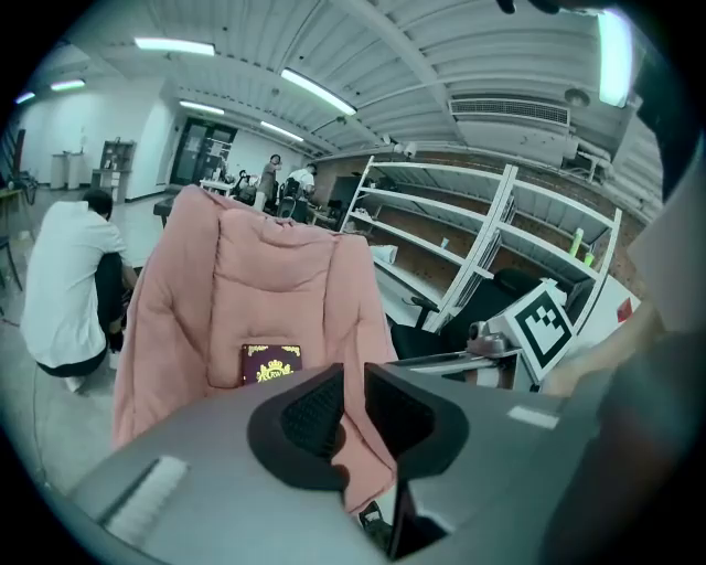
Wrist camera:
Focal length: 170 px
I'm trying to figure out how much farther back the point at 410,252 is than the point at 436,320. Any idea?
99 centimetres

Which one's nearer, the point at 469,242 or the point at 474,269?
The point at 474,269

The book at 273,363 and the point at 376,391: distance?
40 centimetres

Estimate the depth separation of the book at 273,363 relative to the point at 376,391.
30 centimetres

